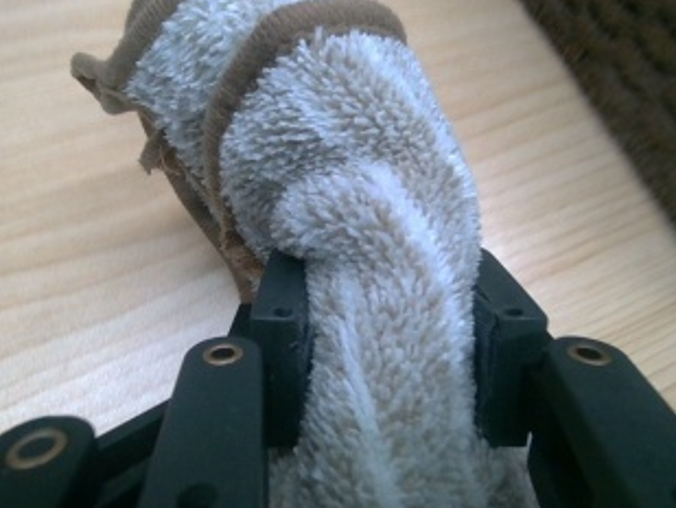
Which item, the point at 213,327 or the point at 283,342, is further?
the point at 213,327

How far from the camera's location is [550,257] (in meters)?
0.18

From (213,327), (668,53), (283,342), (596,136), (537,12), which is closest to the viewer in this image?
(283,342)

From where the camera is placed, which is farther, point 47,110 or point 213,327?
point 47,110

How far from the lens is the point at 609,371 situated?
7.0 cm

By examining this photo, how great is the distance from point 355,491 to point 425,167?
55mm

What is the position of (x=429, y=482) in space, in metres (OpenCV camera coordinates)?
(0.015, 0.037, 0.078)

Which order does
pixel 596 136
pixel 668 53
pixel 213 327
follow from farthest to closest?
pixel 596 136 → pixel 668 53 → pixel 213 327

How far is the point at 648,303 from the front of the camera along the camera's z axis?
173 millimetres

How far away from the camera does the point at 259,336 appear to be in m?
0.07

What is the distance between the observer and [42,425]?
0.06 m

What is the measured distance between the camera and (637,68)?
19.3 cm

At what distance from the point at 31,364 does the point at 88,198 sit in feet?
0.20

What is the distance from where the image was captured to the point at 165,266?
0.16 metres

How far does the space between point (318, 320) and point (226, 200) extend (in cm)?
3.2

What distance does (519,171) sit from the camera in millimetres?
192

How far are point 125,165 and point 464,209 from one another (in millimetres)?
142

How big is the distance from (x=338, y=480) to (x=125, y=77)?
89 mm

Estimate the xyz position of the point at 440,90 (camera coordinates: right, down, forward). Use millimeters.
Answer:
(44, -71, 206)

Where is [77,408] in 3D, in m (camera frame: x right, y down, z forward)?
(-0.080, 0.047, 0.143)

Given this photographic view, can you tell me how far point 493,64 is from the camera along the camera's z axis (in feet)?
0.70

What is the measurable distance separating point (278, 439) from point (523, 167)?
0.16 metres

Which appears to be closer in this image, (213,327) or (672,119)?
(213,327)
